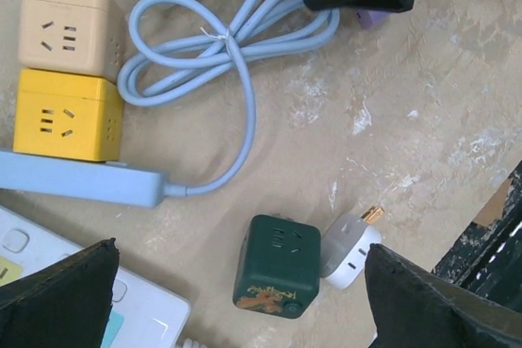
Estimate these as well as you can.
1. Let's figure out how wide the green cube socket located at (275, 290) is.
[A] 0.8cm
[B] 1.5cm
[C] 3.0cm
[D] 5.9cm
D
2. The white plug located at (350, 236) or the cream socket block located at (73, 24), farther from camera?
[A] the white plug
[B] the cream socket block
A
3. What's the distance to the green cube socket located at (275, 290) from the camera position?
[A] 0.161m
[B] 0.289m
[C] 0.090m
B
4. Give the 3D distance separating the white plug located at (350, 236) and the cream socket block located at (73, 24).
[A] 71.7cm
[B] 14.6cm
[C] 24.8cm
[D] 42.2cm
C
